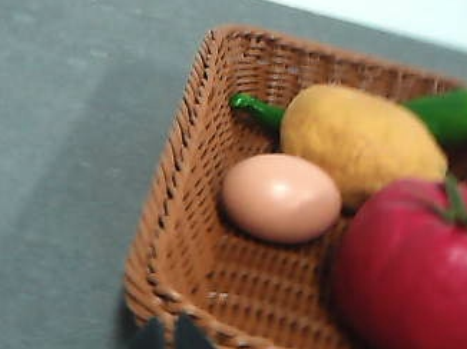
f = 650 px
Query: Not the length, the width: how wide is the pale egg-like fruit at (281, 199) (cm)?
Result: ~5.8 centimeters
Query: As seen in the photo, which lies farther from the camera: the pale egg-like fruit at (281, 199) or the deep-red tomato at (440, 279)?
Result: the pale egg-like fruit
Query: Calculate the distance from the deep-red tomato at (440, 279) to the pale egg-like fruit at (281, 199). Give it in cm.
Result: ~8.7 centimeters
